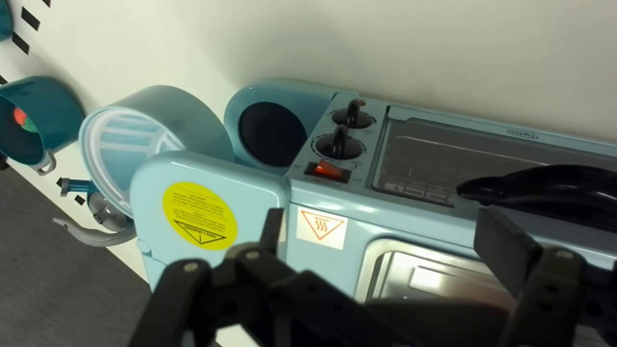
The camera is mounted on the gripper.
Please give distance of the teal pot located at (55, 115) from the blue lid located at (250, 193). -> about 41.7 centimetres
Along the viewing direction, how far away is the teal pot located at (55, 115)? -> about 49.4 centimetres
Give the depth of the white hot-surface label located at (321, 228) relative to the camera. -> about 24.7 centimetres
Measure the yellow oval sticker located at (200, 215) to the white tabletop located at (434, 58), straight line. -> about 26.8 centimetres
Estimate the distance that separates the large pale blue breakfast maker located at (328, 193) and the surface at (420, 272). -> about 8.7 centimetres
Depth reading at the white tabletop located at (434, 58)? -> about 35.3 centimetres
